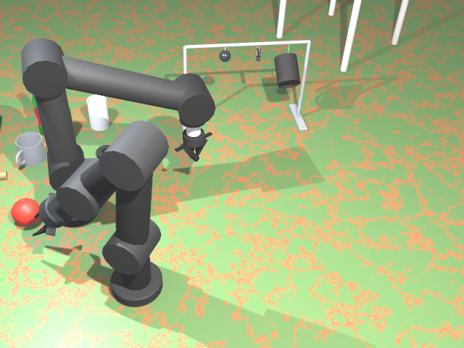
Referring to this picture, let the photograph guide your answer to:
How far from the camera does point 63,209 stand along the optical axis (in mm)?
1338

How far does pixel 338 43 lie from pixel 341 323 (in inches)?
59.31

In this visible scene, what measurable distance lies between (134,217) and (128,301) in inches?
11.50

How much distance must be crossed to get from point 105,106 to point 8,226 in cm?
54.2

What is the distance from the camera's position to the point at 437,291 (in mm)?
1488

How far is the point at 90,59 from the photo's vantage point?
91.19 inches

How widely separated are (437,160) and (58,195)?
4.281 feet

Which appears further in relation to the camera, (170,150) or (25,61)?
(170,150)

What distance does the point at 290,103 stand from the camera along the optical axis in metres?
2.135

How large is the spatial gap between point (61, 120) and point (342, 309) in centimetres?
87.7

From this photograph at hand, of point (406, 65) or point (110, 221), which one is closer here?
point (110, 221)

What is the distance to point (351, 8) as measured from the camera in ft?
9.205

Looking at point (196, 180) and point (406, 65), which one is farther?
point (406, 65)

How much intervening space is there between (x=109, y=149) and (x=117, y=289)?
0.478 m

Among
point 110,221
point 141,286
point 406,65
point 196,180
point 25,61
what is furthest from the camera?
point 406,65

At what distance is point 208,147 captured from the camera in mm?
1907

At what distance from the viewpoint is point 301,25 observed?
2.635 m

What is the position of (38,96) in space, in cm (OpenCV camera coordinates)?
(-46.2, -18.6, 129.9)

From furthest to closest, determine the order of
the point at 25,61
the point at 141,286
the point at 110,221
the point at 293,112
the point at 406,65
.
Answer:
the point at 406,65 → the point at 293,112 → the point at 110,221 → the point at 141,286 → the point at 25,61

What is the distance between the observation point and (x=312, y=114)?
208.3cm

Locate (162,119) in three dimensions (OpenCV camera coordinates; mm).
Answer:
(-257, -200, 2016)

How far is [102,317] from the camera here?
1381mm

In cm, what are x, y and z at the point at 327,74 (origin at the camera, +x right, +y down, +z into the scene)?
(40.5, -42.4, 230.9)
